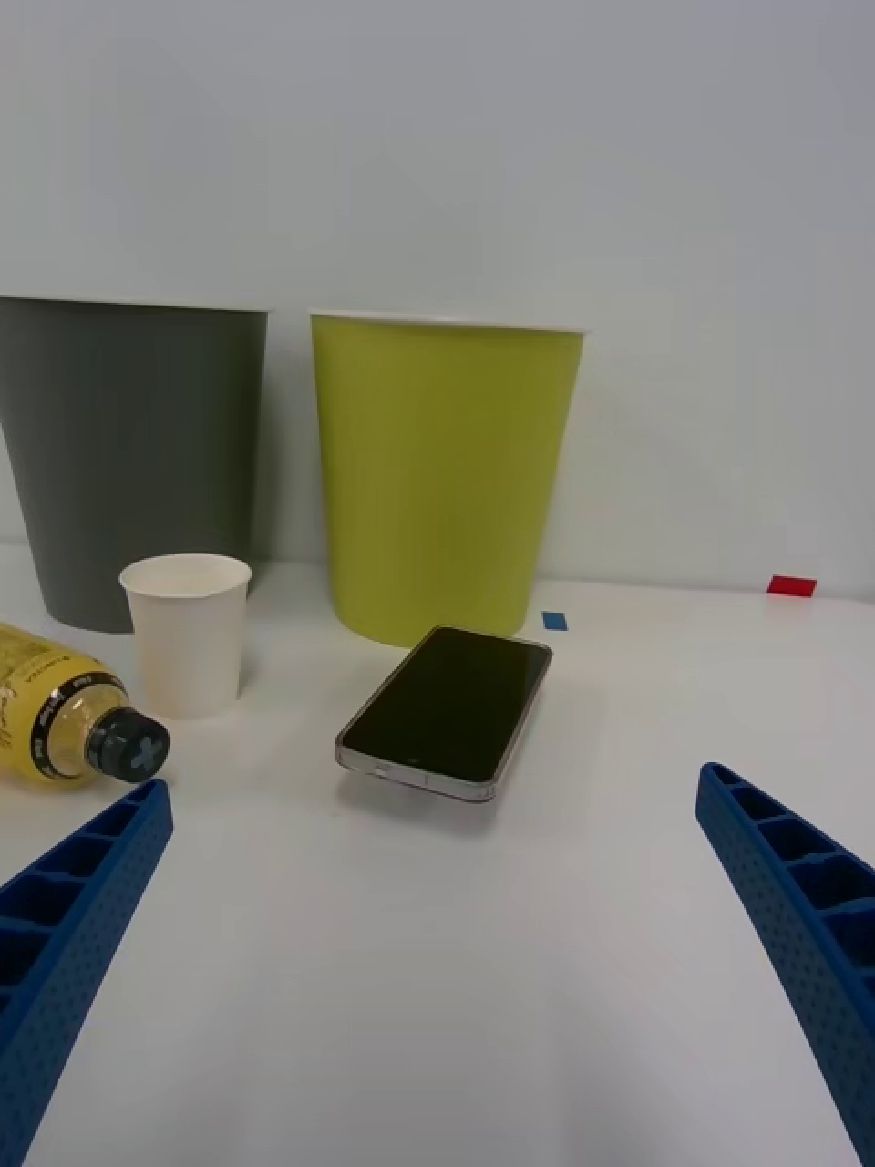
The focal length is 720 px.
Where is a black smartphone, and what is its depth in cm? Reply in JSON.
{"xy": [449, 710], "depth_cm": 37.4}
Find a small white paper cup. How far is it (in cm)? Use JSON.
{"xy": [188, 631], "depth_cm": 39.2}
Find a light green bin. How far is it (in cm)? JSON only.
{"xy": [449, 478], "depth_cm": 47.4}
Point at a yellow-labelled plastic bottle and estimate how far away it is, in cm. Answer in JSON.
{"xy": [50, 721], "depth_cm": 32.7}
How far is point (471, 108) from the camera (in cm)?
53.1
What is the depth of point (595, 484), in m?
0.653
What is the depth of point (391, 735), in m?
0.347
